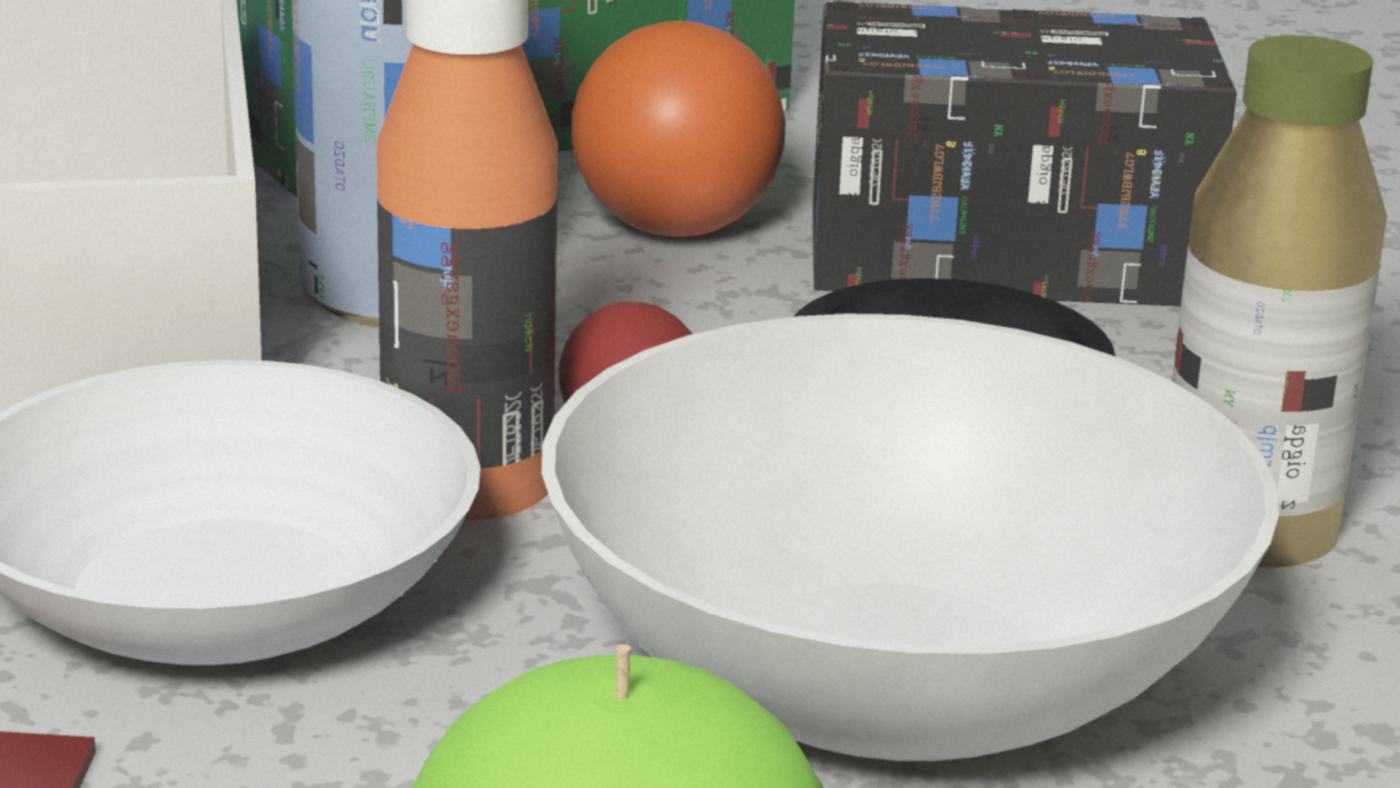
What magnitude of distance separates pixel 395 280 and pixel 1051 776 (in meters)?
0.208

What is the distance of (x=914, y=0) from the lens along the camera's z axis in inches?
44.86

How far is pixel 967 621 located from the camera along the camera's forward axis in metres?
0.682

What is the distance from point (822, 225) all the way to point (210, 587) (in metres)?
0.255

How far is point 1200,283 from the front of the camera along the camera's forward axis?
702 millimetres

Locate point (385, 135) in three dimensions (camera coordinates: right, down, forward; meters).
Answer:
(-0.078, -0.064, 0.698)

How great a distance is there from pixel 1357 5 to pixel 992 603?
0.547m

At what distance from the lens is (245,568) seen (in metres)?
0.693

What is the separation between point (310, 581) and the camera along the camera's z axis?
68.9 centimetres

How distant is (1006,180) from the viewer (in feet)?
2.795

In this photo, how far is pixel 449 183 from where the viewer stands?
2.255 ft

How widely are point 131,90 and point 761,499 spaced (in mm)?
299

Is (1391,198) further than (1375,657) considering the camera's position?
Yes

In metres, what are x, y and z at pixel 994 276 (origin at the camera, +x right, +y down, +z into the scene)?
(0.091, -0.036, 0.866)

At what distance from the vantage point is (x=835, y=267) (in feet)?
2.841

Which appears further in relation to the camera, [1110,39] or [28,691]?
[1110,39]

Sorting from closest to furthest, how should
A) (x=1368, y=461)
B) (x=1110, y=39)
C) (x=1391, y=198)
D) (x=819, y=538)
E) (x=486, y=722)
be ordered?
1. (x=486, y=722)
2. (x=819, y=538)
3. (x=1368, y=461)
4. (x=1110, y=39)
5. (x=1391, y=198)

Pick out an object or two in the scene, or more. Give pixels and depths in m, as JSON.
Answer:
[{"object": "bowl", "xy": [223, 506], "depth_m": 0.718}]
